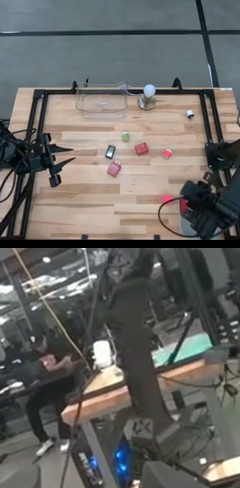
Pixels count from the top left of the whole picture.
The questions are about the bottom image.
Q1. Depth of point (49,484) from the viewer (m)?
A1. 3.76 meters.

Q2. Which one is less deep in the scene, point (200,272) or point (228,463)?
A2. Point (228,463).

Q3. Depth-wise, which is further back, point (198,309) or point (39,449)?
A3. Point (39,449).

